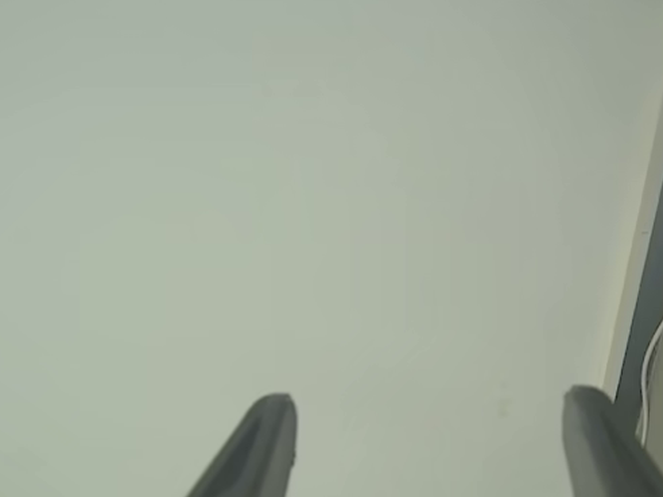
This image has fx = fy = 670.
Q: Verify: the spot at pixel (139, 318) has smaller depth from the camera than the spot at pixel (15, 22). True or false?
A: false
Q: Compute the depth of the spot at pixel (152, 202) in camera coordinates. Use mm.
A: 731 mm
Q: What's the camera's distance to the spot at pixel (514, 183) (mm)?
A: 759 mm
